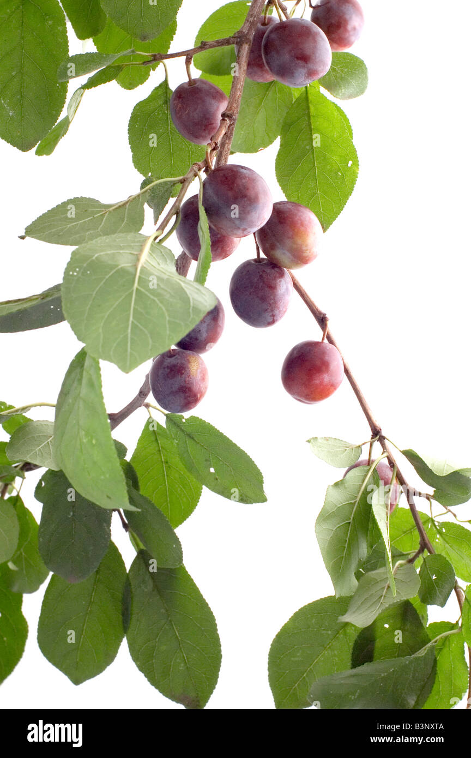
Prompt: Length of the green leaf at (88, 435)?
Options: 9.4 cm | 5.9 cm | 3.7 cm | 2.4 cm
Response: 5.9 cm

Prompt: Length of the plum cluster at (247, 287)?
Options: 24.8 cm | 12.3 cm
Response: 12.3 cm

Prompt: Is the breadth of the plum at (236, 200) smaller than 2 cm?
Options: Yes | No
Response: No

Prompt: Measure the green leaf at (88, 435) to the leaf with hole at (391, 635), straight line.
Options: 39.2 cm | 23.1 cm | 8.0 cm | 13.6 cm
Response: 23.1 cm

